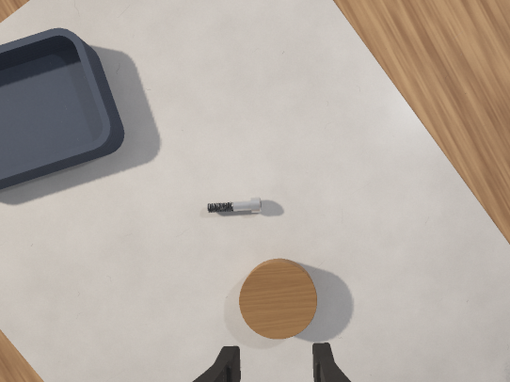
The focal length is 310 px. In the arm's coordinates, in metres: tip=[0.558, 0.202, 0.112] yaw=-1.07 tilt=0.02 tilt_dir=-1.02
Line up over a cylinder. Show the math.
Cylinder: at (278, 299)
Where the gripper would land: (281, 297)
Gap right in the image ≈ -0.003 m
Gap up in the image ≈ -0.002 m
Image right, in the arm's axes = (cos(yaw), sin(yaw)) = (cos(-1.07), sin(-1.07)) = (0.480, -0.877)
Image up, in the arm's axes = (-sin(yaw), cos(yaw)) = (0.877, 0.480)
Move = gap right · image right + gap up · image up = -0.003 · (0.480, -0.877) + (-0.002) · (0.877, 0.480) = (-0.003, 0.002) m
Target = tip + move = (0.558, 0.202) + (-0.003, 0.002) = (0.555, 0.204) m
Length of the move = √((-0.003)² + 0.002²) = 0.004 m
Lined up to begin with (within 0.02 m)? 0.004 < 0.02, so yes
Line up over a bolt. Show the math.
Bolt: at (236, 206)
Where the gripper would land: (281, 297)
Gap right in the image ≈ -0.033 m
Gap up in the image ≈ 0.071 m
Image right, in the arm's axes = (cos(yaw), sin(yaw)) = (cos(-1.07), sin(-1.07)) = (0.480, -0.877)
Image up, in the arm's axes = (-sin(yaw), cos(yaw)) = (0.877, 0.480)
Move = gap right · image right + gap up · image up = -0.033 · (0.480, -0.877) + 0.071 · (0.877, 0.480) = (0.046, 0.063) m
Target = tip + move = (0.558, 0.202) + (0.046, 0.063) = (0.604, 0.265) m
Length of the move = √(0.046² + 0.063²) = 0.078 m
Lined up to begin with (within 0.02 m)? 0.078 ≥ 0.02, so no
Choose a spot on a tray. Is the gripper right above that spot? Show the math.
Tray: at (51, 107)
Where the gripper would land: (281, 297)
Gap right in the image ≈ -0.178 m
Gap up in the image ≈ 0.157 m
Image right, in the arm's axes = (cos(yaw), sin(yaw)) = (cos(-1.07), sin(-1.07)) = (0.480, -0.877)
Image up, in the arm's axes = (-sin(yaw), cos(yaw)) = (0.877, 0.480)
Move = gap right · image right + gap up · image up = -0.178 · (0.480, -0.877) + 0.157 · (0.877, 0.480) = (0.052, 0.231) m
Target = tip + move = (0.558, 0.202) + (0.052, 0.231) = (0.610, 0.433) m
Length of the move = √(0.052² + 0.231²) = 0.237 m
Lined up (within 0.02 m)? 0.237 ≥ 0.02, so no
